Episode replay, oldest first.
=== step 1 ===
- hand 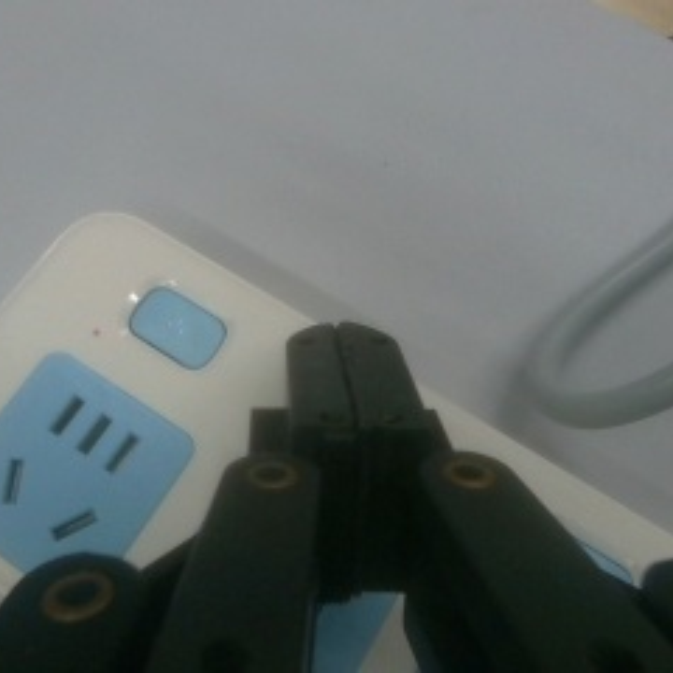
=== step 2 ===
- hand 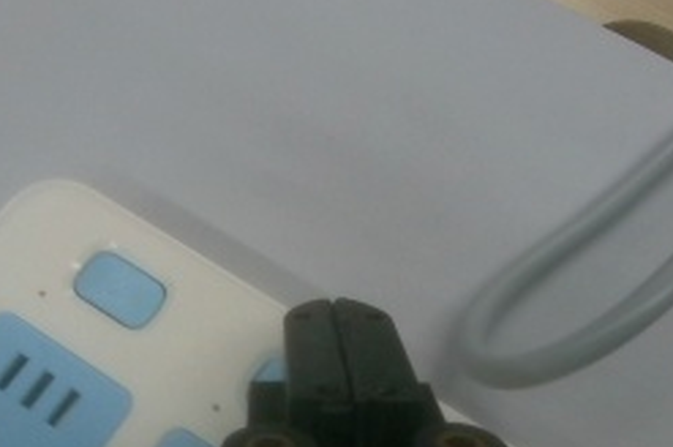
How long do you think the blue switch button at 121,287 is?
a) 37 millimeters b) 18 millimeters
b) 18 millimeters
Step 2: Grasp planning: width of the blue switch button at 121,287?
11 millimeters
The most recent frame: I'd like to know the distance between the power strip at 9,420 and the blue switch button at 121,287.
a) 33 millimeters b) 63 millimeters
a) 33 millimeters
